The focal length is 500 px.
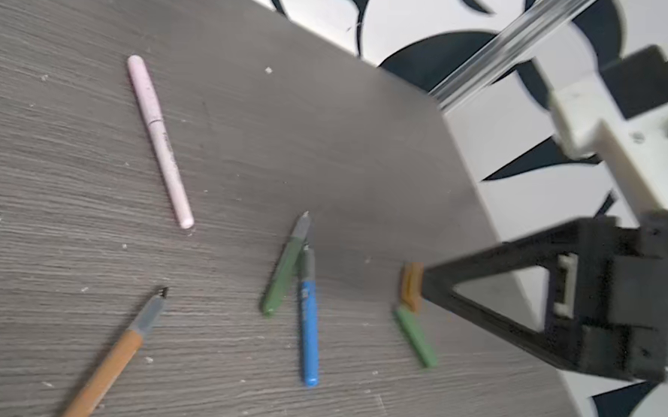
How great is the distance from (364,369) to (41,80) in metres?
0.32

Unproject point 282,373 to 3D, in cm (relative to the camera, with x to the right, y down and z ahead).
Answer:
(-3.7, 10.9, 34.8)

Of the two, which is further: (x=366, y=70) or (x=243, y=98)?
(x=366, y=70)

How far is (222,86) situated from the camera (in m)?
0.48

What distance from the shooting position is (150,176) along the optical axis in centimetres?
34.8

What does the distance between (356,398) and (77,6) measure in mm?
364

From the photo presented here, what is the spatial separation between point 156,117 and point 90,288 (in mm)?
149

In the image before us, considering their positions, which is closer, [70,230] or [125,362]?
[125,362]

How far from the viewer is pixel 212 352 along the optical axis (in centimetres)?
31.0

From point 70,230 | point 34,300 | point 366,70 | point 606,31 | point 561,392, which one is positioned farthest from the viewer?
point 606,31

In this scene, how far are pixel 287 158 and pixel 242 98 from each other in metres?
0.07

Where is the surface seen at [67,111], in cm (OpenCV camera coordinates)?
(-18.1, -6.4, 32.0)

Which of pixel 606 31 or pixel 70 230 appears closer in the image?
pixel 70 230

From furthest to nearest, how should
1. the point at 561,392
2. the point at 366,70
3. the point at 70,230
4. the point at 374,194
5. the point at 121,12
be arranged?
the point at 366,70 → the point at 561,392 → the point at 374,194 → the point at 121,12 → the point at 70,230

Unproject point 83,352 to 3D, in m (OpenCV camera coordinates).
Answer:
(-0.134, 0.072, 0.244)

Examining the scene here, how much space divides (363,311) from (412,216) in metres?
0.20

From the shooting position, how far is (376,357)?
1.440ft

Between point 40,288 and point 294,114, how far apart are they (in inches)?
13.98

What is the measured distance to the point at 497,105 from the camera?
3.000 ft

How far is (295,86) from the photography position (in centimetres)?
58.8

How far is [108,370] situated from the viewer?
0.785 feet

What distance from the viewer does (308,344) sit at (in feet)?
1.22

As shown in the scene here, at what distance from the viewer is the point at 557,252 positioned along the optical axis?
0.899 feet
